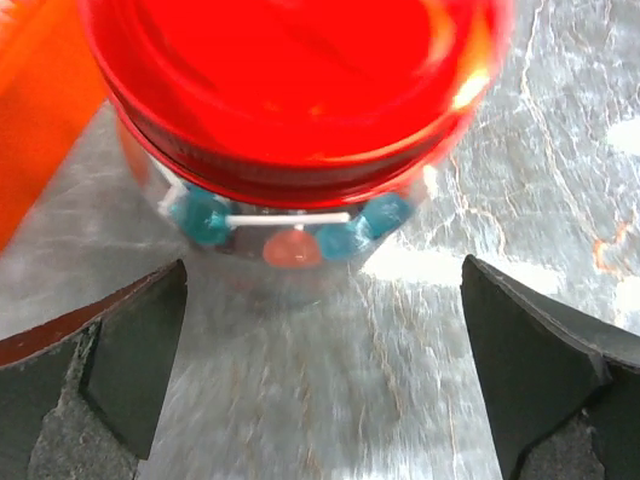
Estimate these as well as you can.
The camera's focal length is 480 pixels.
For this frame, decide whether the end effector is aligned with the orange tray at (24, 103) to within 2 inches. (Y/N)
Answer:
N
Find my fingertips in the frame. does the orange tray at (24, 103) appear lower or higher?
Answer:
Higher
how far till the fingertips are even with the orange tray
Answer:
About 1.7 inches
